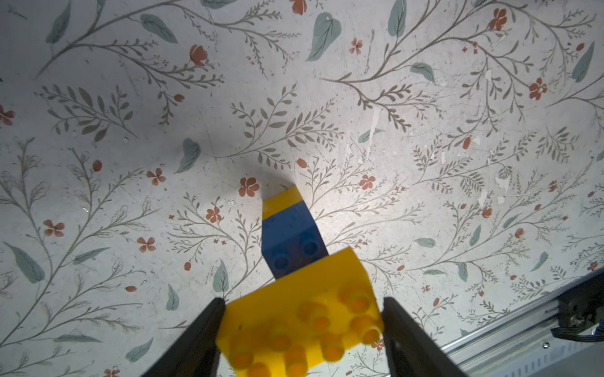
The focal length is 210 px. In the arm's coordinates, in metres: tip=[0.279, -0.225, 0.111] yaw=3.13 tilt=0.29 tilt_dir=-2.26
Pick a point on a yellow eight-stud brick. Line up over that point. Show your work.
Yellow eight-stud brick: pixel (303, 319)
Spot straight below the gripper: (301, 307)
Error right in the picture ~ -0.001 m
Error up in the picture ~ 0.006 m (as if seen from straight overhead; perspective puts the point's pixel below the landing spot)
Picture right, in the arm's axes = (cos(yaw), sin(yaw)) = (cos(3.13), sin(3.13)) = (-1.000, 0.012)
Picture up, in the arm's axes = (-sin(yaw), cos(yaw)) = (-0.012, -1.000)
Move = error right * picture right + error up * picture up = -0.001 * (-1.000, 0.012) + 0.006 * (-0.012, -1.000) = (0.001, -0.006) m
Target = tip + move = (0.279, -0.225) + (0.001, -0.006) = (0.280, -0.231) m
Length of the move = sqrt(0.001**2 + (-0.006)**2) = 0.006 m
Lined up already (within 0.02 m)? 0.006 < 0.02, so yes
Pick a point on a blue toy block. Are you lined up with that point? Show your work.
Blue toy block: pixel (291, 235)
Spot straight below the gripper: (301, 307)
Error right in the picture ~ 0.000 m
Error up in the picture ~ 0.022 m
Picture right, in the arm's axes = (cos(yaw), sin(yaw)) = (cos(3.13), sin(3.13)) = (-1.000, 0.012)
Picture up, in the arm's axes = (-sin(yaw), cos(yaw)) = (-0.012, -1.000)
Move = error right * picture right + error up * picture up = 0.000 * (-1.000, 0.012) + 0.022 * (-0.012, -1.000) = (0.000, -0.022) m
Target = tip + move = (0.279, -0.225) + (0.000, -0.022) = (0.279, -0.247) m
Length of the move = sqrt(0.000**2 + (-0.022)**2) = 0.022 m
Lined up (within 0.02 m)? 0.022 >= 0.02, so no
